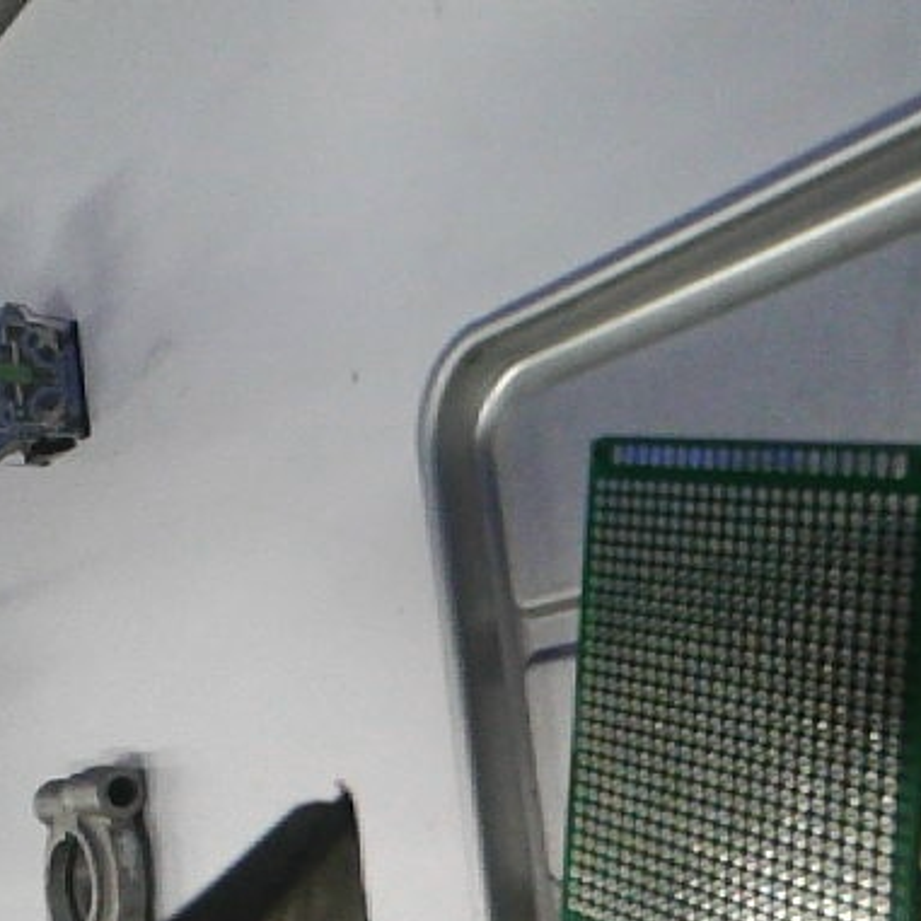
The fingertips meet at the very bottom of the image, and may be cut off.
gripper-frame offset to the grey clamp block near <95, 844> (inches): 5.0 left; 3.6 down; 5.5 forward
